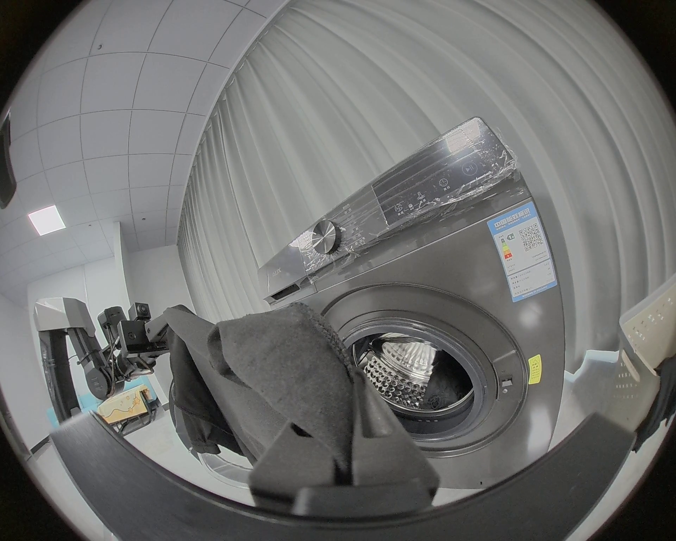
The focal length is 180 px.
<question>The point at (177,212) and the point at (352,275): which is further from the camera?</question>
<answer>the point at (177,212)</answer>
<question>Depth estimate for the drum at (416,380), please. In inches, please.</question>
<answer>about 22.7 inches</answer>
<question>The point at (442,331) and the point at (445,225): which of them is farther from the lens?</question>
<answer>the point at (442,331)</answer>
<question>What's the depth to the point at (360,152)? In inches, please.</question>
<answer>about 27.9 inches</answer>
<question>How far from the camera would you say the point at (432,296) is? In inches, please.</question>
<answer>about 9.9 inches</answer>
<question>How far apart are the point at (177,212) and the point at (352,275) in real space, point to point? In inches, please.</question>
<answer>about 166.4 inches</answer>
